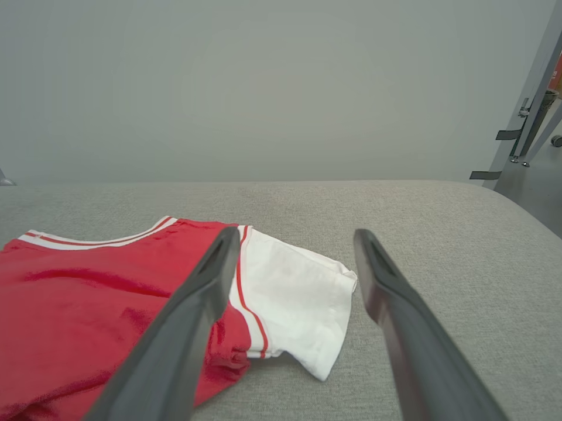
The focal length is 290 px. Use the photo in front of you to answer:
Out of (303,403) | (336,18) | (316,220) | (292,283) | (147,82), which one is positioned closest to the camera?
(303,403)

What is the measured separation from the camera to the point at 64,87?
0.538 m

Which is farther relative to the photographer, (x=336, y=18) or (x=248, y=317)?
(x=336, y=18)

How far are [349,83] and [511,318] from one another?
0.415 meters

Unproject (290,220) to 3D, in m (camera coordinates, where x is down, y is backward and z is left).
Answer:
(0.011, -0.322, -0.010)

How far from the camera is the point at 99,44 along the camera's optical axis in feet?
1.607

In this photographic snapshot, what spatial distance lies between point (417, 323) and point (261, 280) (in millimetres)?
183

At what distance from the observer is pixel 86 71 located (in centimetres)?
51.8

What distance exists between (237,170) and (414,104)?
36.0 cm

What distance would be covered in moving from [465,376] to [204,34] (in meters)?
0.549

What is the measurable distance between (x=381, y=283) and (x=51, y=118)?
2.403 ft

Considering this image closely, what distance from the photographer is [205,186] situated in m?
0.390

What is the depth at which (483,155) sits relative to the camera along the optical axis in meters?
0.551

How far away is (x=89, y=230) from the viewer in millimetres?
305

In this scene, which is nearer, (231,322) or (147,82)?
(231,322)

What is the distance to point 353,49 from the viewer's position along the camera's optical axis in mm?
464

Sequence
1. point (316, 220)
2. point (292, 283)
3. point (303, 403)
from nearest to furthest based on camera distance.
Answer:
point (303, 403), point (292, 283), point (316, 220)

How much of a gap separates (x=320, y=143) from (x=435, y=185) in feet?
0.746

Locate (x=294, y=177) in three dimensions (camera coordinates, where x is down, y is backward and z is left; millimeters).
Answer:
(-69, -605, -27)

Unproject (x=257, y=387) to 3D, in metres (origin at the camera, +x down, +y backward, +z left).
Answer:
(0.110, -0.178, 0.014)

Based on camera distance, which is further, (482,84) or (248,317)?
(482,84)

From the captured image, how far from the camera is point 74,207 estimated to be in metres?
0.350

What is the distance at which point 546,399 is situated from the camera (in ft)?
0.572
